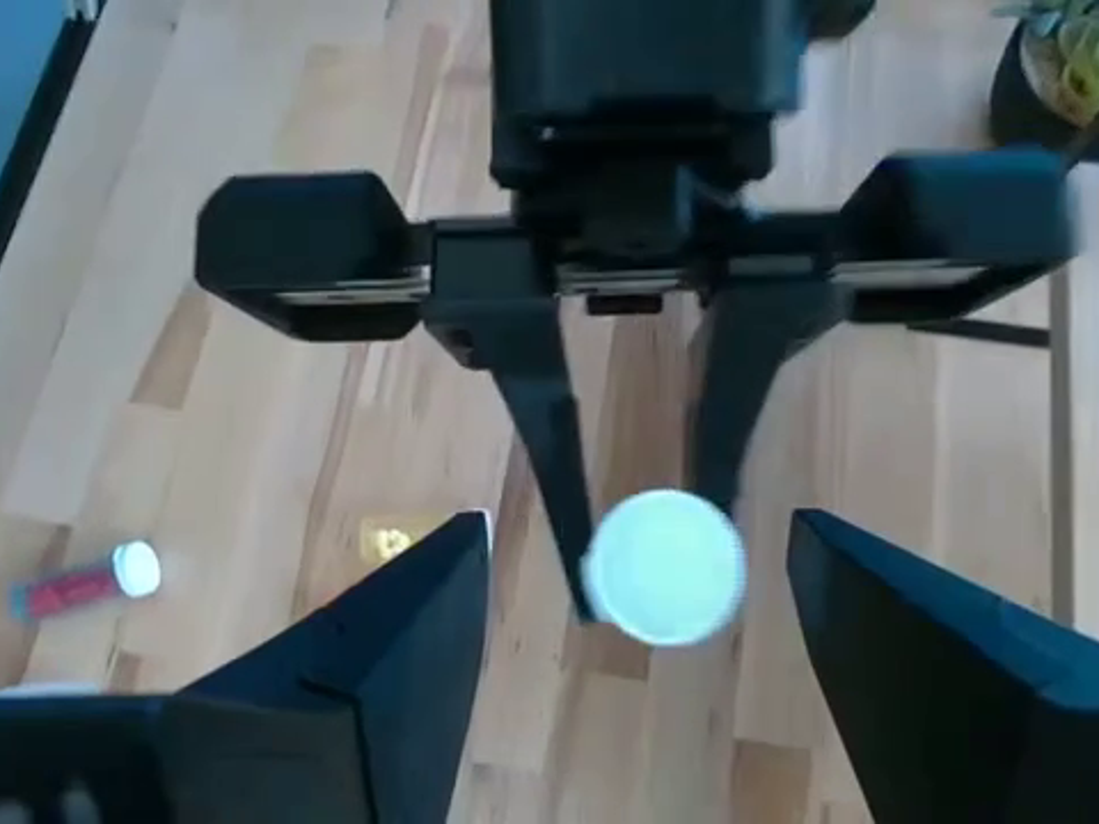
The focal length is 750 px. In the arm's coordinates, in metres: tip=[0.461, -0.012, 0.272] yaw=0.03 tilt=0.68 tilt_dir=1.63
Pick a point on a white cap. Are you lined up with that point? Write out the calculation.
White cap: pixel (660, 568)
Going straight down, the gripper lands at: (643, 562)
Offset right in the picture: about 0.003 m
Offset up in the picture: about -0.001 m
Picture right, in the arm's axes = (cos(yaw), sin(yaw)) = (cos(0.03), sin(0.03)) = (1.000, 0.030)
Picture up, in the arm's axes = (-sin(yaw), cos(yaw)) = (-0.030, 1.000)
Move = offset right * picture right + offset up * picture up = 0.003 * (1.000, 0.030) + (-0.001) * (-0.030, 1.000) = (0.003, -0.001) m
New position = tip + move = (0.461, -0.012) + (0.003, -0.001) = (0.464, -0.013) m
Length of the move = sqrt(0.003^2 + (-0.001)^2) = 0.003 m
Lined up (within 0.02 m)? 0.003 < 0.02, so yes
